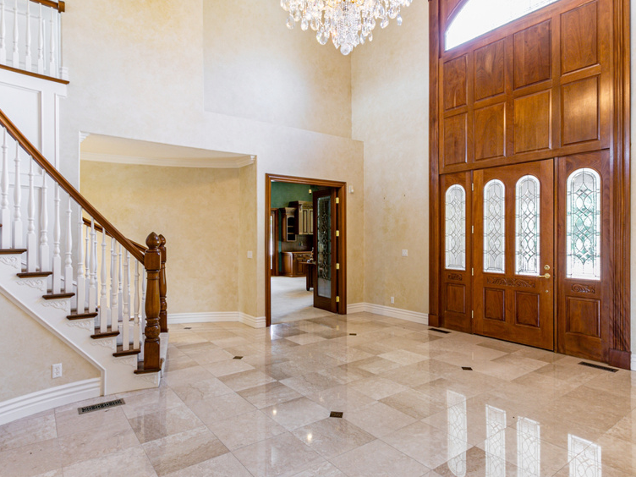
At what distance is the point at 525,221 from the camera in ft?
16.7

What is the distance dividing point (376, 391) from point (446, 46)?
206 inches

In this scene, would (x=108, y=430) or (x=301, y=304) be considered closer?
(x=108, y=430)

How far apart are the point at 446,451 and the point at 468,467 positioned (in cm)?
20

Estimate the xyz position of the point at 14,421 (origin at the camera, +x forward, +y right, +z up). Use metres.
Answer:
(2.99, -2.41, -1.45)

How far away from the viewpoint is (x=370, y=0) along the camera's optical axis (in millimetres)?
3991

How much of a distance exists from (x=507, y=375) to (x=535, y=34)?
4227mm

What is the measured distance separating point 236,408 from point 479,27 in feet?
19.6

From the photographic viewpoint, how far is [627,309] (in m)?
4.20

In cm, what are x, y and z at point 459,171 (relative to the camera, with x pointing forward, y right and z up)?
(577, 213, 101)

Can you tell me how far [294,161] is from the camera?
6.47 metres

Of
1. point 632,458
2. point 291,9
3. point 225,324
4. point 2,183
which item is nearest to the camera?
point 632,458

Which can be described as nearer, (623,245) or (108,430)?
(108,430)

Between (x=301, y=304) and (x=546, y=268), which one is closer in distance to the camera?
(x=546, y=268)

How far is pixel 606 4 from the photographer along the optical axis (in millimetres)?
4334

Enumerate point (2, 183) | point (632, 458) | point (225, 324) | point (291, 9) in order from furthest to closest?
point (225, 324) > point (291, 9) > point (2, 183) > point (632, 458)

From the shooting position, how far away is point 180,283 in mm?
6434

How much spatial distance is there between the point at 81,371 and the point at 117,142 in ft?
9.98

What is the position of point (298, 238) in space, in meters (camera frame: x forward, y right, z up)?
(14.16, -0.75, 0.01)

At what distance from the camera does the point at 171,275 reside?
6378 millimetres

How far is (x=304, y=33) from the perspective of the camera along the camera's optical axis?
6890mm

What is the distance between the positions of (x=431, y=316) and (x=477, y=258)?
3.97 feet

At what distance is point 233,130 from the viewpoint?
573 centimetres
